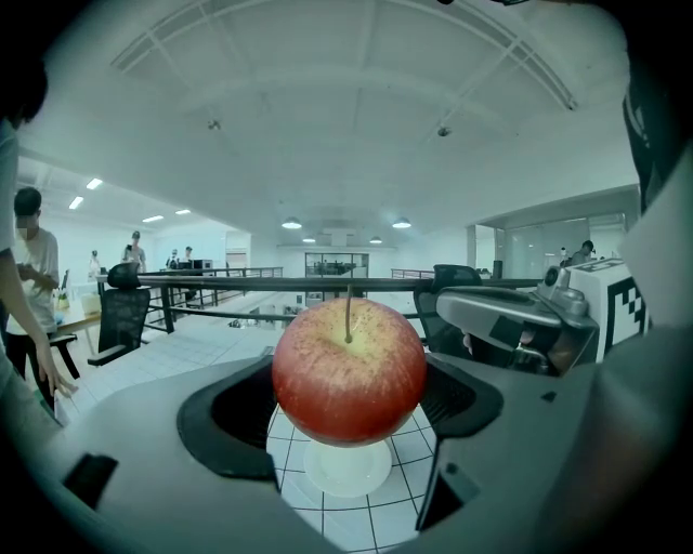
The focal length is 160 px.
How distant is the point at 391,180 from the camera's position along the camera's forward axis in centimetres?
360.7

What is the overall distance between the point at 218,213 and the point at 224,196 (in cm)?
41.3

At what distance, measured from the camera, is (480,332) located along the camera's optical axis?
0.106 meters

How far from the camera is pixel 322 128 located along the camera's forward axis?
219.3cm

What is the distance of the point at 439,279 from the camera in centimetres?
84.1

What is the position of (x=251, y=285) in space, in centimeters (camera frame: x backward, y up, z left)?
(-83.6, -5.2, 54.3)

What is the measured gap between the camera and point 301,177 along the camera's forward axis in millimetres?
3557

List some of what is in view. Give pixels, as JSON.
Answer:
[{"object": "plate", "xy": [347, 469]}, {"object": "apple", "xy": [349, 373]}]

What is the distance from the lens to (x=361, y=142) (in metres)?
2.522

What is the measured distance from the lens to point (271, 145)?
2.439 m

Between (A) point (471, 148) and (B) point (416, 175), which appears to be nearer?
(A) point (471, 148)

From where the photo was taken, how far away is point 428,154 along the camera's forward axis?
8.493 feet

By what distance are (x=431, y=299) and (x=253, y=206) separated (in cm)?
488.1

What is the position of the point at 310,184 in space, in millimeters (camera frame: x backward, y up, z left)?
(-3855, 2379, 996)

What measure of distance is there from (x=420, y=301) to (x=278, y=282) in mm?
782

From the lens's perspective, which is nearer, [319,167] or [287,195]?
[319,167]

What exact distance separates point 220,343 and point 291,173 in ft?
13.030

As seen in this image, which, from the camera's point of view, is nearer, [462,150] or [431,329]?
[431,329]
